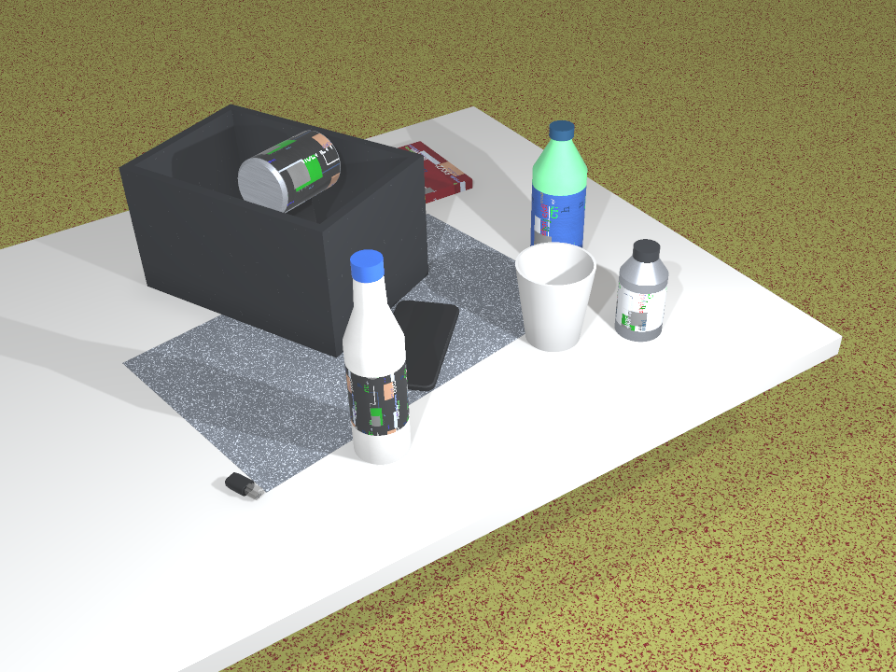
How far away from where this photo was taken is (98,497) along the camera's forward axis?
1.036 m

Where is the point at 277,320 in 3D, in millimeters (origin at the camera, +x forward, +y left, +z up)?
(1227, 201, 18)

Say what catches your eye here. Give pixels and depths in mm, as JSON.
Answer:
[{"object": "bottle", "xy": [641, 293], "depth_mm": 1175}]

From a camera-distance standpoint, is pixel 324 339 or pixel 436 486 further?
pixel 324 339

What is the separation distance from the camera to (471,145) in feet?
5.333

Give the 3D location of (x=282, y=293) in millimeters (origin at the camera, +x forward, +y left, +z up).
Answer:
(1195, 190, 49)

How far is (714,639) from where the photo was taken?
67.38 inches

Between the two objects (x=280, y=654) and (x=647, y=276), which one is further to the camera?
(x=280, y=654)

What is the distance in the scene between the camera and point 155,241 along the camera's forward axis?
1.272 meters

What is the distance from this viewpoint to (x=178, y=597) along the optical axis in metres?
0.935

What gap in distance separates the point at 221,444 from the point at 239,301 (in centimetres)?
21.9

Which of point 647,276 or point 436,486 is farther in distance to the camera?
point 647,276

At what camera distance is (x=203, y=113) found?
132.64 inches

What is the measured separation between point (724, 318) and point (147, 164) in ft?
2.354

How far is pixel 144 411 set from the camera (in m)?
1.140

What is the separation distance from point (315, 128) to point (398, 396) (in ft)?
1.447

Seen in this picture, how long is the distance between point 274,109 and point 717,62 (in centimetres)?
152.3

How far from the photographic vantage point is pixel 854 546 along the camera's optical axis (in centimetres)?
186.2
